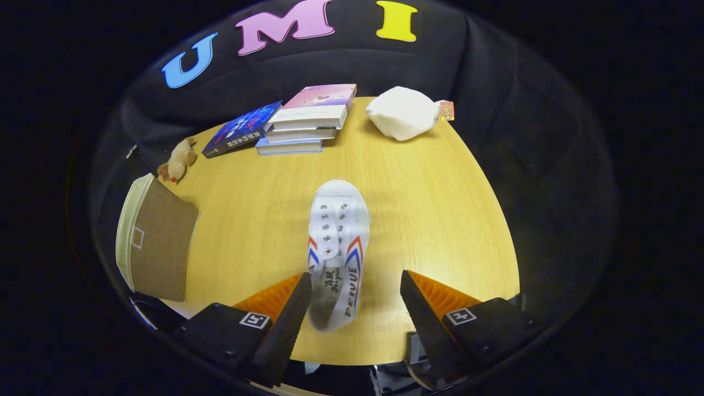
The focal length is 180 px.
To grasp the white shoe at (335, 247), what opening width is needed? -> 7.0 cm.
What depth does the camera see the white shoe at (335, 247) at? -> 21.5 cm.
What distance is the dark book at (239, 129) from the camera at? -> 37.7 cm.
